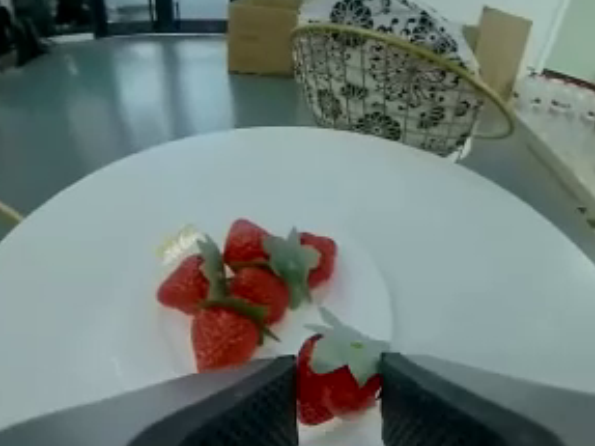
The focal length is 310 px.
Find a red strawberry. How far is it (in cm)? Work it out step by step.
Position in the image: (253, 283)
Endpoints: (239, 272), (285, 312)
Apparent size = √((285 - 239)² + (312 - 272)²) = 61 px
Physical size ≈ 3.2 cm
Depth = focal length × physical size / apparent size = 310 × 3.2 / 61 = 16.3 cm
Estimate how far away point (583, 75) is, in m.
3.215
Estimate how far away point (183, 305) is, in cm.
14.9
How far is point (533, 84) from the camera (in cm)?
297.9
